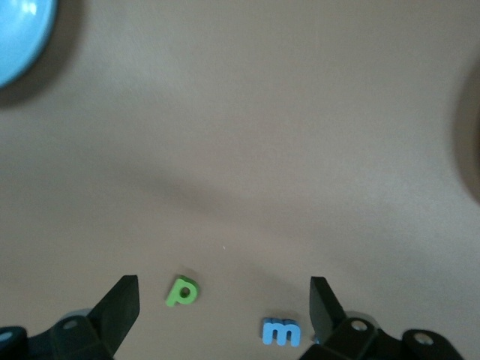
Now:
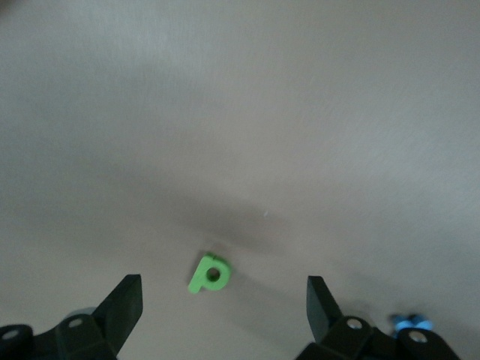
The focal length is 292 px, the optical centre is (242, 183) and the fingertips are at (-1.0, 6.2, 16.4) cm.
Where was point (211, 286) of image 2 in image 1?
[183, 301]
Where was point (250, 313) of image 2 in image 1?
[212, 322]
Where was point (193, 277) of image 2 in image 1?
[169, 293]
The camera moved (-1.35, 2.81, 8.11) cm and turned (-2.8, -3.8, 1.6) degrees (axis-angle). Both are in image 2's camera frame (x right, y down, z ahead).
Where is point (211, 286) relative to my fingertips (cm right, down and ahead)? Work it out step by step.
Same point in image 1: (183, 301)
Lens distortion: small
Corrected for the turn = (183, 301) rotated by (2.8, 3.8, -1.6) degrees = (207, 285)
Shift in x = 207 − 211 = -4 px, too small to triangulate
Depth by eye ≈ 21.2 cm
Right of the camera = (x − centre x) × depth ÷ focal length = (211 − 242) × 21.2 ÷ 292 = -2.3 cm
Down from the camera = (y − centre y) × depth ÷ focal length = (286 − 183) × 21.2 ÷ 292 = 7.5 cm
Offset = (right, down, depth) − fingertips = (-2.3, 7.5, 21.2) − (-1.0, 6.2, 16.4) = (-1.3, 1.3, 4.8) cm
Is that point where the fingertips would close? no
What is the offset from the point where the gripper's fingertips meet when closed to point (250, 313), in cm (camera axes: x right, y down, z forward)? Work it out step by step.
Same point in image 1: (212, 322)
Lens distortion: small
Corrected for the turn = (212, 322) rotated by (2.8, 3.8, -1.6) degrees = (235, 305)
Shift in x = 235 − 250 = -15 px
Pixels from centre = 235 − 242 = -7 px
Depth = (focal length × move right − pixels from centre × move ahead) ÷ shift = (292 × (-1.35) − (-7) × 8.11) ÷ (-15) = (-394.2 − (-56.77)) ÷ (-15) = -337.43 ÷ (-15) = 22.5 cm
Right of the camera = (x − centre x) × depth ÷ focal length = (250 − 242) × 22.5 ÷ 292 = 0.6 cm
Down from the camera = (y − centre y) × depth ÷ focal length = (313 − 183) × 22.5 ÷ 292 = 10.0 cm
Offset = (right, down, depth) − fingertips = (0.6, 10.0, 22.5) − (-1.0, 6.2, 16.4) = (1.6, 3.8, 6.1) cm
Is that point where the fingertips would close? no
